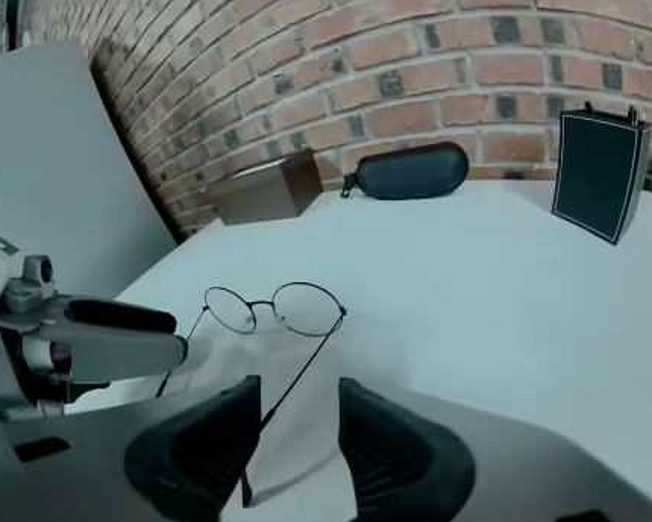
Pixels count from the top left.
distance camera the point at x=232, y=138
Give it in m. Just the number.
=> 0.470
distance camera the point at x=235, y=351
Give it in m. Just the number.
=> 0.191
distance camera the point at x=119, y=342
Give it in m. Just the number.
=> 0.100
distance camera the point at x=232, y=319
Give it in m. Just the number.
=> 0.227
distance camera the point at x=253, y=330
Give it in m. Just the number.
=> 0.208
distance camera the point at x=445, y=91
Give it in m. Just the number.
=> 0.291
